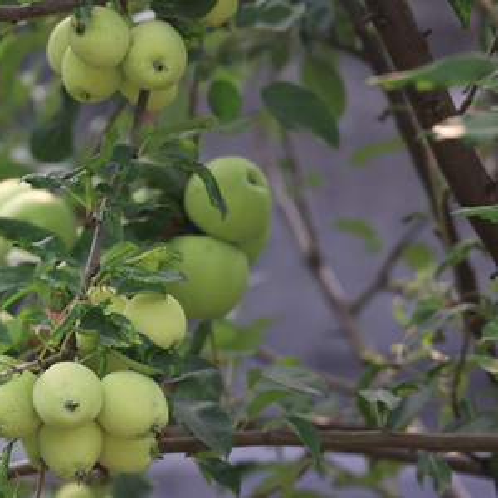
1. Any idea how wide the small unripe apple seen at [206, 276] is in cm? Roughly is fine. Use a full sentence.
Edge to edge, the small unripe apple seen at [206, 276] spans 6 centimetres.
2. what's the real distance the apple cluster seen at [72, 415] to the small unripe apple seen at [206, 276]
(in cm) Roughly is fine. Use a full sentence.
A string stretched from the apple cluster seen at [72, 415] to the small unripe apple seen at [206, 276] would measure 26 centimetres.
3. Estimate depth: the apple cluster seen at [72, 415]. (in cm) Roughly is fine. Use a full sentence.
Measured from the camera, the apple cluster seen at [72, 415] is 83 centimetres away.
